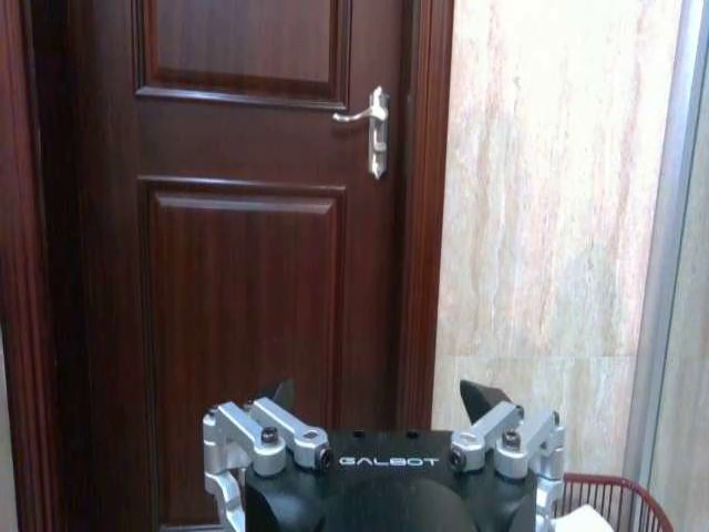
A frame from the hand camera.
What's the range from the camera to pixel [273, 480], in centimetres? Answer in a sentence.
Seen from the camera, pixel [273, 480] lies at a depth of 12.4 cm.
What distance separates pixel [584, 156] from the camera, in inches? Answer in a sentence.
Looking through the camera, pixel [584, 156] is about 29.6 in away.
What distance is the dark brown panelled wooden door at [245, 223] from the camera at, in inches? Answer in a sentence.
The depth of the dark brown panelled wooden door at [245, 223] is 30.9 in.
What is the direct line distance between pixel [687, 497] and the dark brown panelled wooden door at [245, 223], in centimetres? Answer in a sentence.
From pixel [687, 497] to the dark brown panelled wooden door at [245, 223] it is 112.6 cm.
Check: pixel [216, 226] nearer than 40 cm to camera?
no
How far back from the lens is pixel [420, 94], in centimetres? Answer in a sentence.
The distance from the camera to pixel [420, 94] is 68.5 cm.
